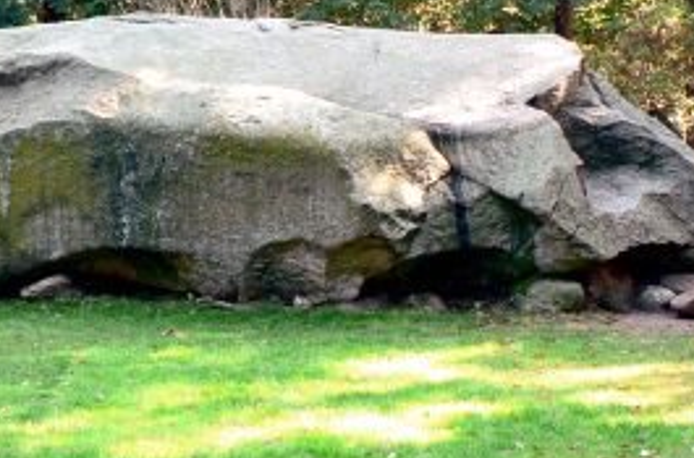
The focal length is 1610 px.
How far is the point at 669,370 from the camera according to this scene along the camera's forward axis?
1270cm

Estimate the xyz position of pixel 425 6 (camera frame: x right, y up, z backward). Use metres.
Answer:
(1.61, 4.56, -32.96)

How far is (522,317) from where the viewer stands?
15.8 meters

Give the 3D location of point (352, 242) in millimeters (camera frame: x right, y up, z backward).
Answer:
(50, -126, -15367)

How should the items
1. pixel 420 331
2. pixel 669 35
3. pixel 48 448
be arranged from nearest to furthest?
pixel 48 448 < pixel 420 331 < pixel 669 35

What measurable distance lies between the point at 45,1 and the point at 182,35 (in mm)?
15833

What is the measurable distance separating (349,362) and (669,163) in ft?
18.2

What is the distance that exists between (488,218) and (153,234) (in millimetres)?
3296

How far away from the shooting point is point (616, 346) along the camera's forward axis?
14.0 meters

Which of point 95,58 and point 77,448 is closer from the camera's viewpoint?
point 77,448

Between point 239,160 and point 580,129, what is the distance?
3918mm

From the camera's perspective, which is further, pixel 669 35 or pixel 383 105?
pixel 669 35

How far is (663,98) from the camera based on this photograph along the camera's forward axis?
3510 centimetres

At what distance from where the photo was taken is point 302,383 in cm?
1187

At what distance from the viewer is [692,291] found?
16.4m

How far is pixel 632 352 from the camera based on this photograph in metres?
13.6

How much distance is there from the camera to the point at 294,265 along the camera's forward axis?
15676 millimetres

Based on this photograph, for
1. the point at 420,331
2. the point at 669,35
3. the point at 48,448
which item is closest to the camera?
the point at 48,448

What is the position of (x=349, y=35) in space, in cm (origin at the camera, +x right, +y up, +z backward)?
(3, 218, -1810)

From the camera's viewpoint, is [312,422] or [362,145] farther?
[362,145]

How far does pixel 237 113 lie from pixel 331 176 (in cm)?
117

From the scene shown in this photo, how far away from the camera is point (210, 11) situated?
98.5ft

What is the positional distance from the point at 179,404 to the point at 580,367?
343 cm
